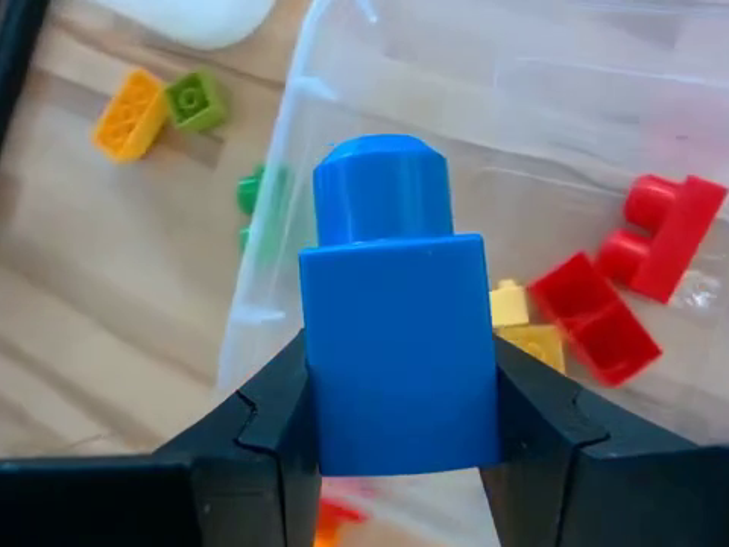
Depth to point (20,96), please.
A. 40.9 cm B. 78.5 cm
A.
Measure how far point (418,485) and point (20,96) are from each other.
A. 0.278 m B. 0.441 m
B.
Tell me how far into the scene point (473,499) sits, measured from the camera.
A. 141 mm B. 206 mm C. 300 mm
C.
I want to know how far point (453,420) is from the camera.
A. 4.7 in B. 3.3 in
B.
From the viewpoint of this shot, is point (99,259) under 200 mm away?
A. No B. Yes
A.
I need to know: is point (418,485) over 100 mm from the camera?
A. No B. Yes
B.
